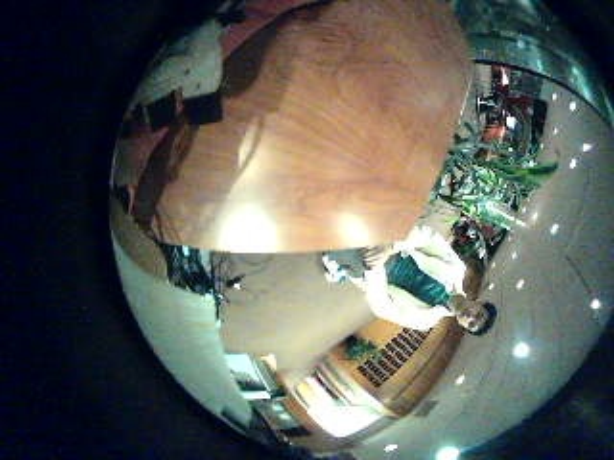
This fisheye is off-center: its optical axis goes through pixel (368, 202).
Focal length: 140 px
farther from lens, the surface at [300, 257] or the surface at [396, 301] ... The surface at [300, 257].
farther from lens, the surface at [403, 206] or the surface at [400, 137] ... The surface at [403, 206].
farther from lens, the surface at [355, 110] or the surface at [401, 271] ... The surface at [401, 271].
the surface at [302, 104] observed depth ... 3.8 in.
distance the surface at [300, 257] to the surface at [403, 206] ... 44.1 in.
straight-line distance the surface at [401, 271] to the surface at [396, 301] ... 6.5 in.
